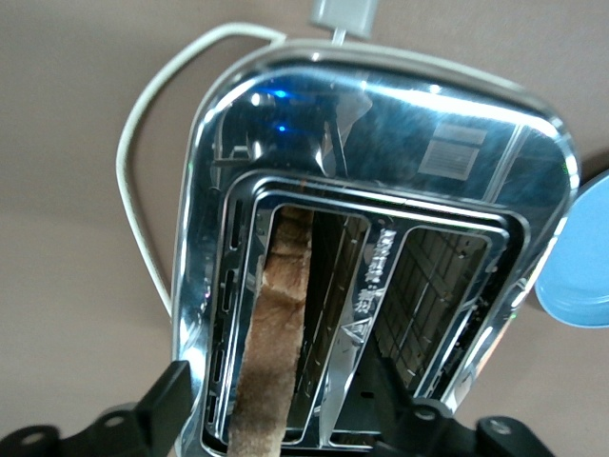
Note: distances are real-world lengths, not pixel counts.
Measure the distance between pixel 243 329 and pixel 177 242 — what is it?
4.7cm

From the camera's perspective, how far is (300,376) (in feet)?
0.615

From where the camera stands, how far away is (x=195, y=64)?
267 mm

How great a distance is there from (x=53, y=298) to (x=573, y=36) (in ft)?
1.651

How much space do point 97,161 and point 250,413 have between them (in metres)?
0.253

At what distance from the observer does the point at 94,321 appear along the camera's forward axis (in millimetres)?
369

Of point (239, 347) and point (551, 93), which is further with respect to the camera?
point (551, 93)

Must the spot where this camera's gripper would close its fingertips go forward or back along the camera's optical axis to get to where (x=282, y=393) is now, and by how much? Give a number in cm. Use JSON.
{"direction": "back", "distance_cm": 3.4}

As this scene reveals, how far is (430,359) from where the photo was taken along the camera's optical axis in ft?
0.596

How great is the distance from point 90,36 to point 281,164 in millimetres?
223

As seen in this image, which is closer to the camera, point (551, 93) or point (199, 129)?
point (199, 129)

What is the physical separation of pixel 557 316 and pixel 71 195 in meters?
0.493

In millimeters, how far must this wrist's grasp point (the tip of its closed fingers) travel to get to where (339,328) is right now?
31

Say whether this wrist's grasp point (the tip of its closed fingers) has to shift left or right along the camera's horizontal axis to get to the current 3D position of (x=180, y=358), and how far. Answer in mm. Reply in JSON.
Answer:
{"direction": "left", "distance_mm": 47}

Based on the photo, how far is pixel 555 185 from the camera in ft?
0.446

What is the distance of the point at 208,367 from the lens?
16.7 cm

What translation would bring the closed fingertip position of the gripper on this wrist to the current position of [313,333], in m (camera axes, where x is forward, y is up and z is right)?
(0.012, 0.014, 0.013)

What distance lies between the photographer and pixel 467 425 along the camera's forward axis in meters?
0.509

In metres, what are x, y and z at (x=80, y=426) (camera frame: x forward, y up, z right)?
(0.444, -0.235, -0.276)

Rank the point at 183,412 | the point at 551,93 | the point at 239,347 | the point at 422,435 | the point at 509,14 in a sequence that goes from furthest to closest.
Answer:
1. the point at 551,93
2. the point at 509,14
3. the point at 239,347
4. the point at 183,412
5. the point at 422,435

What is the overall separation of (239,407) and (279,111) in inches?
4.06

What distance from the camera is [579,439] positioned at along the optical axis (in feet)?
1.797

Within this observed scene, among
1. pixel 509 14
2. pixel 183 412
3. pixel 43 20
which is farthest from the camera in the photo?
pixel 509 14

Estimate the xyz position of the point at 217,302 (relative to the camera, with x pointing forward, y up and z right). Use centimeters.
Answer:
(15.0, -2.8, -3.7)

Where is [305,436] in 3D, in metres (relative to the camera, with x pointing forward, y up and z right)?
(0.198, -0.110, -0.001)

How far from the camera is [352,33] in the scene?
0.155 metres

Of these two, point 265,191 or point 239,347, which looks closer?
point 265,191
